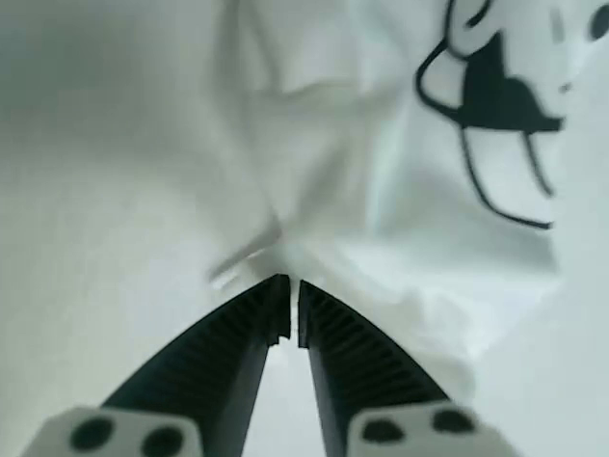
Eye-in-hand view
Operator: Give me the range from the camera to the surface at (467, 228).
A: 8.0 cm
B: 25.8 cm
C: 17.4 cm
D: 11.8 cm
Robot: C
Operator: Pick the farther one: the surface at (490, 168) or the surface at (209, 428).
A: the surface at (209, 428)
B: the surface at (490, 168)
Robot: B
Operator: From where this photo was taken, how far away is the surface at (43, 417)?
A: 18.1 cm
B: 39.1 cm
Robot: A
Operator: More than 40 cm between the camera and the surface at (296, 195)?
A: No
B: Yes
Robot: A
